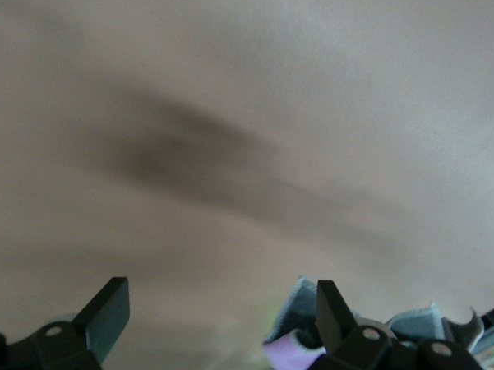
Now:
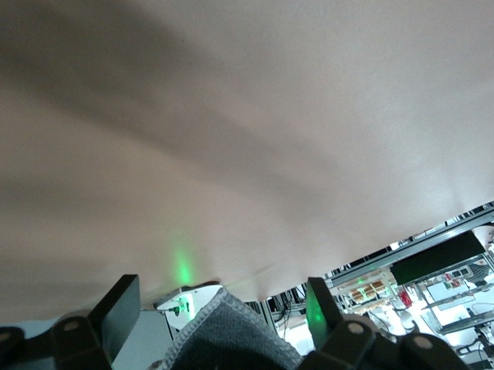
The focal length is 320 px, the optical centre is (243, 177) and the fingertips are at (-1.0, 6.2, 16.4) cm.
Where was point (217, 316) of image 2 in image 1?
[300, 295]
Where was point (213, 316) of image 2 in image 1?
[298, 295]
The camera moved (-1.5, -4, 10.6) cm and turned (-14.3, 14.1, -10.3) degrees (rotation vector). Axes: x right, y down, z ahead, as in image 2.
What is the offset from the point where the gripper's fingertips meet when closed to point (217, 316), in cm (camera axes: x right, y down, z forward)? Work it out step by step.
In image 1: (300, 295)
Lens distortion: small
With the camera's turn undone = (300, 295) rotated by (14.3, -14.1, 10.3) degrees = (206, 211)
Parallax in y = 211 - 316 = -105 px
Pixels from centre = 211 - 177 = 34 px
Depth = (focal length × move down - pixels from centre × move ahead) / parallax = (320 × (-4) - 34 × 10.6) / (-105) = (-1280 - 360.4) / (-105) = -1640.4 / (-105) = 15.6 cm
Right of the camera = (x - centre x) × depth / focal length = (217 - 243) × 15.6 / 320 = -1.3 cm
Down from the camera = (y - centre y) × depth / focal length = (316 - 177) × 15.6 / 320 = 6.8 cm
From the fingertips = (right, down, depth) - fingertips = (-1.3, 6.8, 15.6) - (-1.0, 6.2, 16.4) = (-0.3, 0.6, -0.8) cm
Between the fingers? yes
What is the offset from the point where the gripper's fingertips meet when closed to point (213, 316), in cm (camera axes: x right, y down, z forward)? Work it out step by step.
In image 1: (298, 295)
Lens distortion: small
With the camera's turn undone = (298, 295) rotated by (14.3, -14.1, 10.3) degrees = (204, 210)
Parallax in y = 210 - 316 = -106 px
Pixels from centre = 210 - 177 = 33 px
Depth = (focal length × move down - pixels from centre × move ahead) / parallax = (320 × (-4) - 33 × 10.6) / (-106) = (-1280 - 349.8) / (-106) = -1629.8 / (-106) = 15.4 cm
Right of the camera = (x - centre x) × depth / focal length = (213 - 243) × 15.4 / 320 = -1.4 cm
Down from the camera = (y - centre y) × depth / focal length = (316 - 177) × 15.4 / 320 = 6.7 cm
From the fingertips = (right, down, depth) - fingertips = (-1.4, 6.7, 15.4) - (-1.0, 6.2, 16.4) = (-0.4, 0.5, -1.0) cm
Between the fingers? yes
